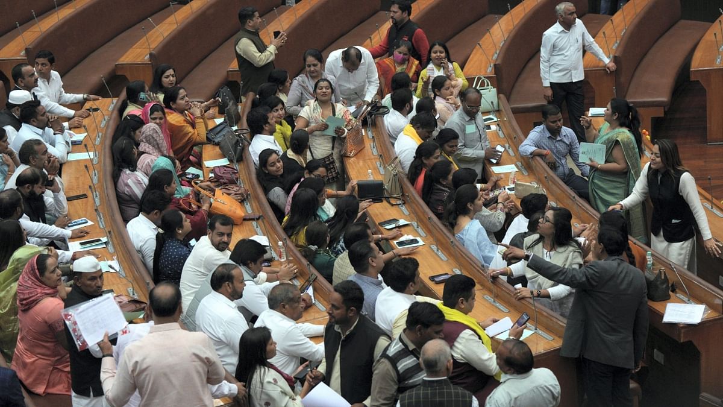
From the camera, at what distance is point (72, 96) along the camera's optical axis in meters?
14.5

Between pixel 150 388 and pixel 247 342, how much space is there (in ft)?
1.72

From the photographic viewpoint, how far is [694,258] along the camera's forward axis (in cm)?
1070

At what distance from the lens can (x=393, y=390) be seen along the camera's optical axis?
696 cm

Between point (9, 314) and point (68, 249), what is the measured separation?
205cm

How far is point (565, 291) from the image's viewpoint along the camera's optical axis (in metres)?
8.99

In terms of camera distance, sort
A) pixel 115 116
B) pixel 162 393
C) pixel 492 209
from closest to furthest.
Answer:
pixel 162 393, pixel 492 209, pixel 115 116

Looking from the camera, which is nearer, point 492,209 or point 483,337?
point 483,337

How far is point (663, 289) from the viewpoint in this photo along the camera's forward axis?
908cm

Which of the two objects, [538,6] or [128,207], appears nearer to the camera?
[128,207]

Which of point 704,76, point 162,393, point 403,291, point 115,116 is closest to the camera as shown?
point 162,393

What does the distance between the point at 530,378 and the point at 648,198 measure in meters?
5.15

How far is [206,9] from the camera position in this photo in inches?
712

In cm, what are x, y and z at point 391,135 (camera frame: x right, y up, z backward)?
(22, 49, -1347)

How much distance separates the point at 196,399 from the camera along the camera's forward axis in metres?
6.73

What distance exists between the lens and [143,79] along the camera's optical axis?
16.2 meters

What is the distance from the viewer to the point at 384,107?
13.7m

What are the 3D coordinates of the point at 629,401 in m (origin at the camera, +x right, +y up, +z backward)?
(1.22, -0.90, -8.48)

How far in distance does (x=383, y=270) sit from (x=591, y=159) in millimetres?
3171

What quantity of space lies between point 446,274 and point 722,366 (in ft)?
5.42

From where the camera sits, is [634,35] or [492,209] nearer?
[492,209]

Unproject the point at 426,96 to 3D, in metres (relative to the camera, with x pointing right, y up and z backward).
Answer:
(0.50, 0.82, -14.37)

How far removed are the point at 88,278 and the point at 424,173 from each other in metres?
4.25
